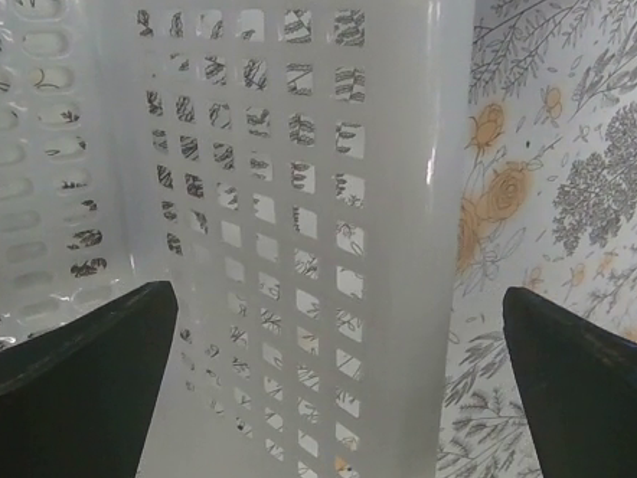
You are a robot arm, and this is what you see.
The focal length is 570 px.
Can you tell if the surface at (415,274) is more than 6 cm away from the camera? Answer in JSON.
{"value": true}
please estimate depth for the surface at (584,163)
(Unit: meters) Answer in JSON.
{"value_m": 0.302}
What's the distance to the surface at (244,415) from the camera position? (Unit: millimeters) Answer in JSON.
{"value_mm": 178}
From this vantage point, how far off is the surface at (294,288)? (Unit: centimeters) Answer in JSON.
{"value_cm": 14.2}
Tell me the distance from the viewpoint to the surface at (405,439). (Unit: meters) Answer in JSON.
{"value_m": 0.131}
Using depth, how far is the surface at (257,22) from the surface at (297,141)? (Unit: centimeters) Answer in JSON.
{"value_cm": 2.9}
